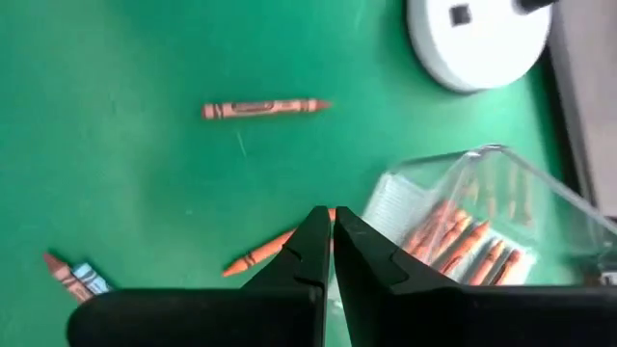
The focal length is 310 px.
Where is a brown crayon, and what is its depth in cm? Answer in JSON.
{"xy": [229, 110], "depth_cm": 21.6}
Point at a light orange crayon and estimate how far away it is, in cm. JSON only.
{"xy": [260, 253], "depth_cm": 22.4}
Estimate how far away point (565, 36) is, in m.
0.287
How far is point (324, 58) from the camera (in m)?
0.236
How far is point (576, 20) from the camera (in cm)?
31.0
